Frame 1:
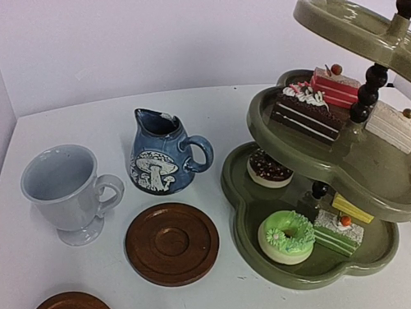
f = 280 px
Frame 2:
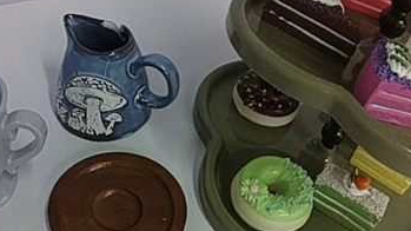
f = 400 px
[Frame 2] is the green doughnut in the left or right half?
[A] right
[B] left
A
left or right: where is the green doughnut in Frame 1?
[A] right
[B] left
A
